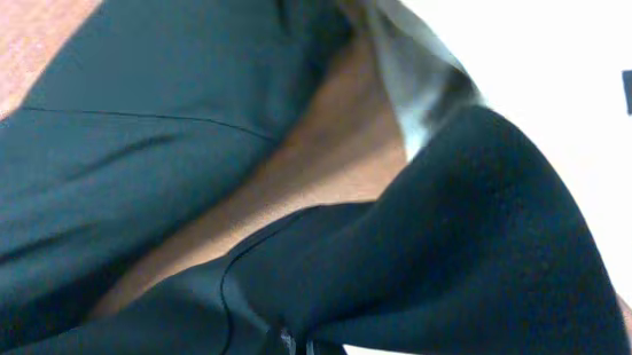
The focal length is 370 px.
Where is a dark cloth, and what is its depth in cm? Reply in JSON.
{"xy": [171, 93], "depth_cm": 22.1}
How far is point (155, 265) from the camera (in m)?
0.240
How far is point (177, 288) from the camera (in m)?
0.236
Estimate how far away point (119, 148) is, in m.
0.230
